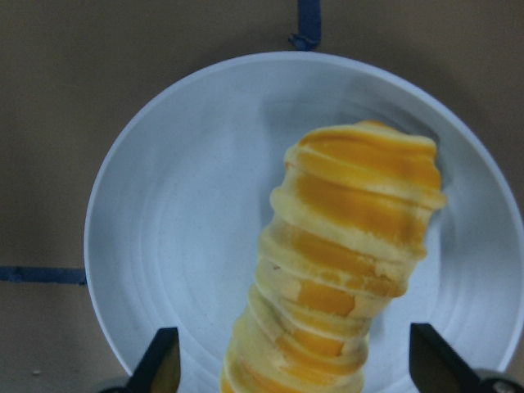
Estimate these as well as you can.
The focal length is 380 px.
1. What three-part shift, in the hand's frame, reaches the plate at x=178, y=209?
A. 57 mm to the right / 46 mm up / 47 mm forward
B. 57 mm to the right / 46 mm down / 47 mm forward
C. 57 mm to the left / 46 mm up / 47 mm forward
D. 57 mm to the left / 46 mm down / 47 mm forward
C
